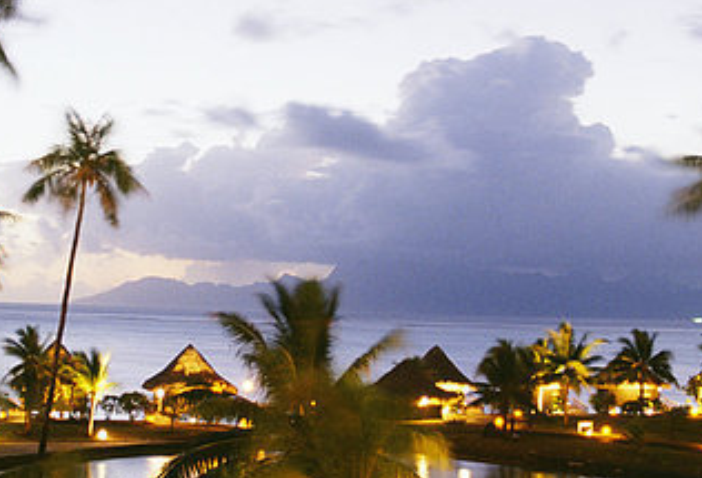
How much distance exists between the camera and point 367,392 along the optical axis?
13.0 m

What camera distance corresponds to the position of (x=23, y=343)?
37238 millimetres

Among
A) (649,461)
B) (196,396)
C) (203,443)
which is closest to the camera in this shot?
(203,443)

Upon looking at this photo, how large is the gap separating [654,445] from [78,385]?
73.9ft

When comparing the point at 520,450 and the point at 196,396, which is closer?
the point at 196,396

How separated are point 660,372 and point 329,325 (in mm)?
37242

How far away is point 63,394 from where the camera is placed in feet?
127

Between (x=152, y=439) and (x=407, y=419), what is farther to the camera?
(x=152, y=439)

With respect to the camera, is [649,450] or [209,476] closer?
[209,476]

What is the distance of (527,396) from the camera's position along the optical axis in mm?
42440

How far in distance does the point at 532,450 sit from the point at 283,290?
2557 cm

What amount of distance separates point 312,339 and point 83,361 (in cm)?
2408

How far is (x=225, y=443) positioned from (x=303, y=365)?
1.93 meters

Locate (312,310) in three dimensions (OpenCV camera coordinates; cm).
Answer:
(-66, 119, 1610)

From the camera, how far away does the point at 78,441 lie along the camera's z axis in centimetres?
3493

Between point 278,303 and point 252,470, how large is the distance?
3902 millimetres

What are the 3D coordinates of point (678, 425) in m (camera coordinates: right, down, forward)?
(14.14, 8.11, 43.38)

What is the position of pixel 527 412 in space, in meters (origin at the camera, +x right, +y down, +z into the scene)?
(7.63, 7.56, 42.92)

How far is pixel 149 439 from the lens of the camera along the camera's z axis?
3700 centimetres

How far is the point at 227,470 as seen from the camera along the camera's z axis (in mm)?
13843

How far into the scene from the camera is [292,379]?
15.0 m

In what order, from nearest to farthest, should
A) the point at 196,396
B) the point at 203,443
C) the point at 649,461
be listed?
the point at 203,443, the point at 196,396, the point at 649,461

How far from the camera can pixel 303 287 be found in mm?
16236
